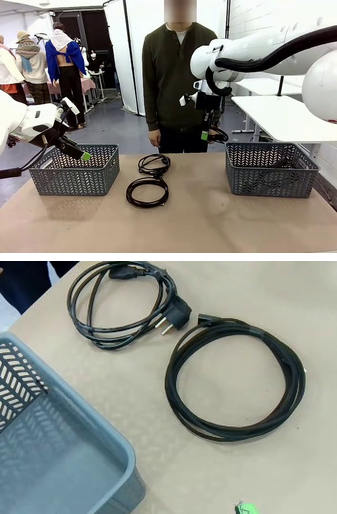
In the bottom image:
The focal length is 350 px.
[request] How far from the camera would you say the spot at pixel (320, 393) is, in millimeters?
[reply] It's 411 mm away.
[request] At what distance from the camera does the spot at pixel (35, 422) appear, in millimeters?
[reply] I'd estimate 435 mm.
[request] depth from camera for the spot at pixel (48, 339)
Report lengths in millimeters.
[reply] It's roughly 496 mm from the lens.
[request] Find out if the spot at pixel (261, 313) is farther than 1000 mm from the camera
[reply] no
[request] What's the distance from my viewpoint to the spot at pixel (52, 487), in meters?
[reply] The spot at pixel (52, 487) sits about 0.397 m away.
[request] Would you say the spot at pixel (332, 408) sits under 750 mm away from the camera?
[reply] yes
